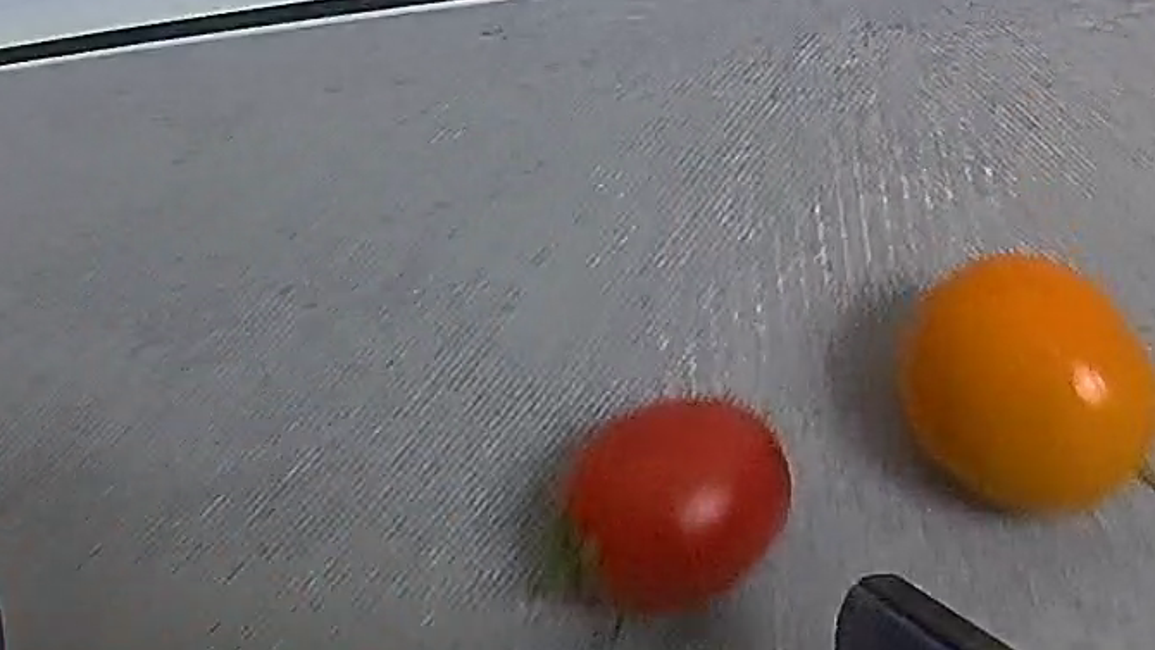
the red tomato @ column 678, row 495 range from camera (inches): 6.8
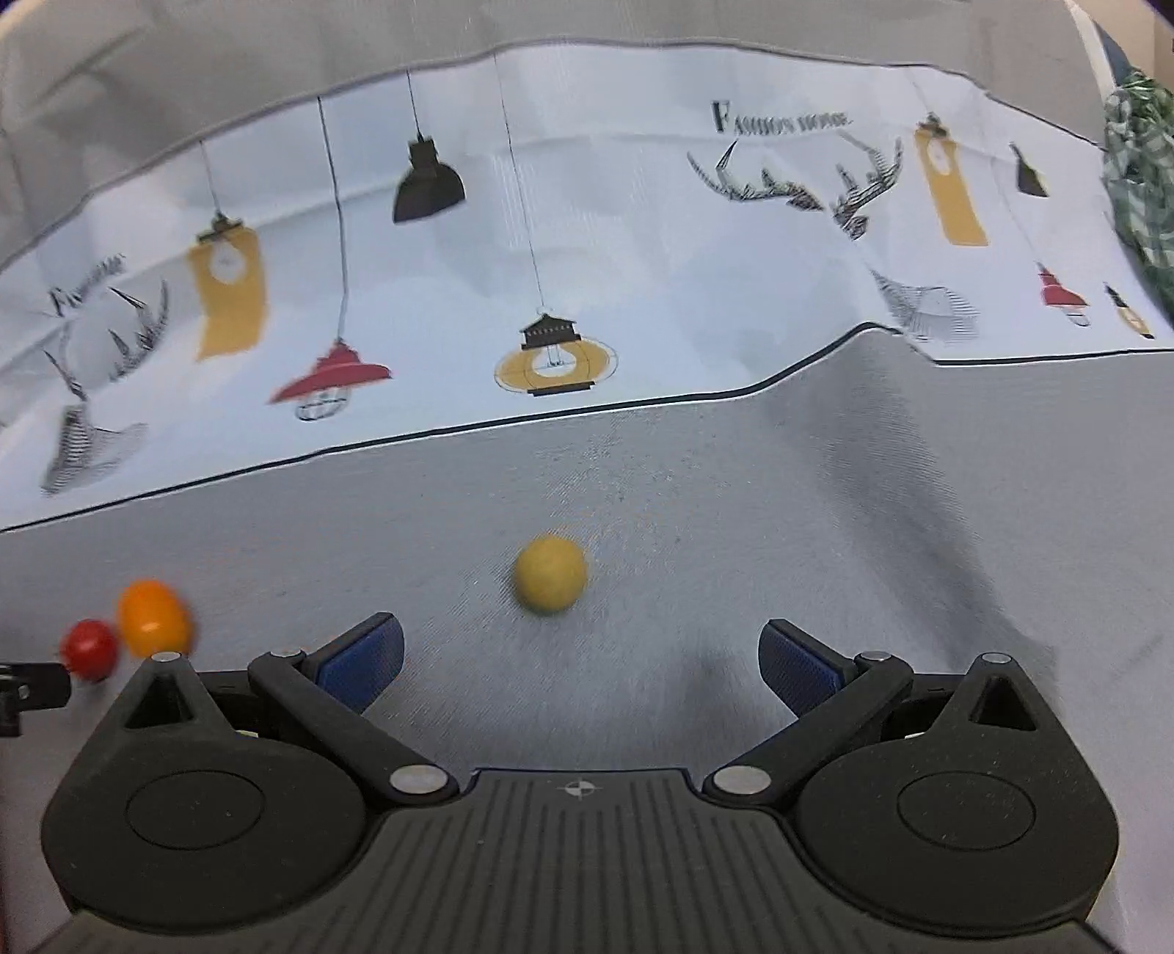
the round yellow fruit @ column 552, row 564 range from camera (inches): 7.5
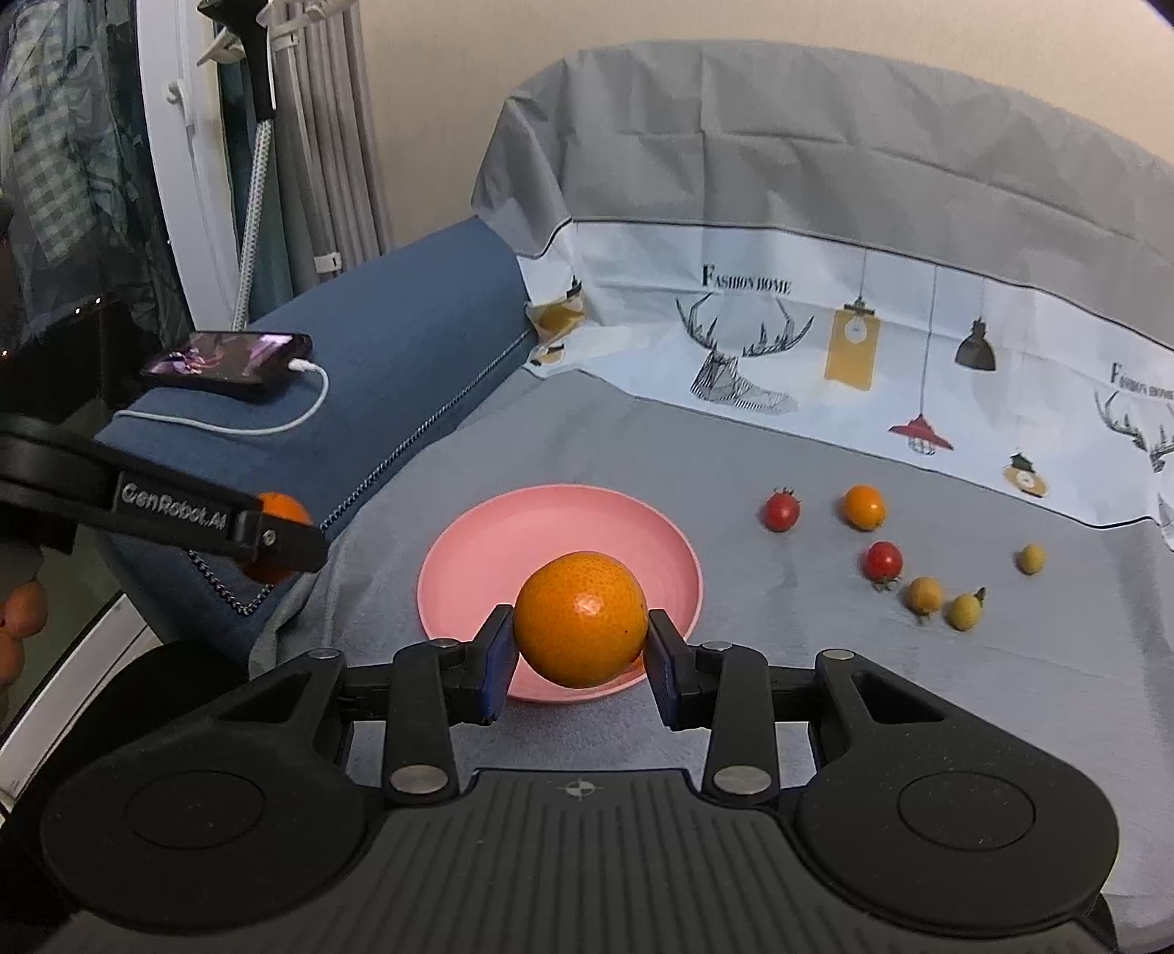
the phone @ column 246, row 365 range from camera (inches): 13.9
